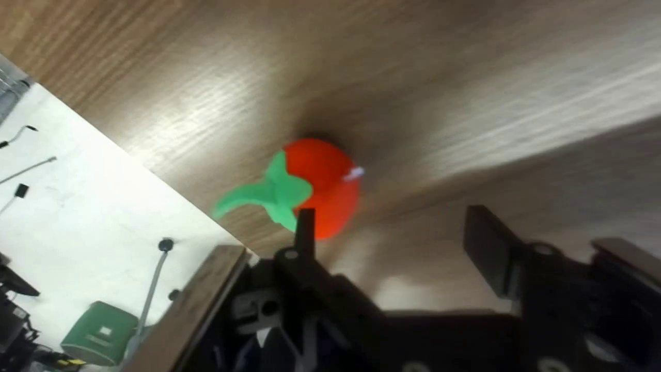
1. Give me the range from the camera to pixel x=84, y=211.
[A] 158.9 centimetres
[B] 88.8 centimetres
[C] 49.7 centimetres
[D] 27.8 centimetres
[A]
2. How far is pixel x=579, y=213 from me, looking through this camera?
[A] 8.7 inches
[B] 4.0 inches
[A]
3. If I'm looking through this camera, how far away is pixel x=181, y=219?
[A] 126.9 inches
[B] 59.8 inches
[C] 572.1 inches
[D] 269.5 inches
[B]
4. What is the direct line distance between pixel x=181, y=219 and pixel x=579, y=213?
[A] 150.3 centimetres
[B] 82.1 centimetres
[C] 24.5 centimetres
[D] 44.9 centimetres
[A]
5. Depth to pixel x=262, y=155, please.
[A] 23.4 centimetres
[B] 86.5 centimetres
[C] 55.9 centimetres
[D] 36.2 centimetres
[A]
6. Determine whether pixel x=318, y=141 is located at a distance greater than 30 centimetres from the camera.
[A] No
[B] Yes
[A]
